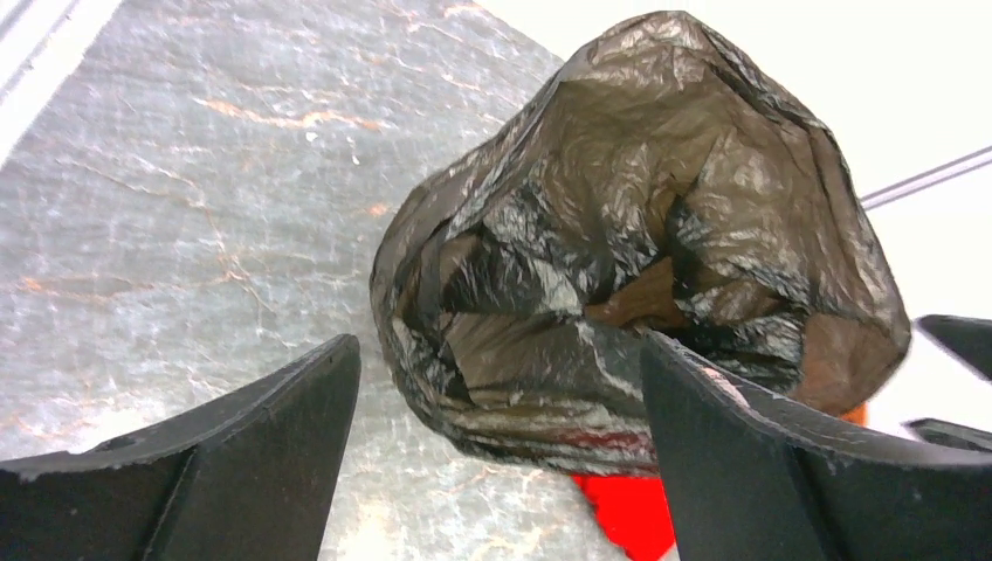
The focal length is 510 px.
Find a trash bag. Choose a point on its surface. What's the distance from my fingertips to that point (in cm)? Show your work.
Where the fingertips would meet: pixel (497, 345), depth ≈ 14.9 cm
Trash bag: pixel (652, 210), depth ≈ 31.9 cm
Ahead = object depth − fingertip depth = 31.9 − 14.9 = 17.0 cm
Right of the fingertips ≈ 9.5 cm
Down from the fingertips ≈ -6.4 cm
Distance = √(ahead² + right² + down²) = √(17.0² + 9.5² + (-6.4)²) = 20.5 cm
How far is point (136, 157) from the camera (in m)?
0.41
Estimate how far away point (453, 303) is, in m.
0.22
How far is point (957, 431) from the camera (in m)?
0.27
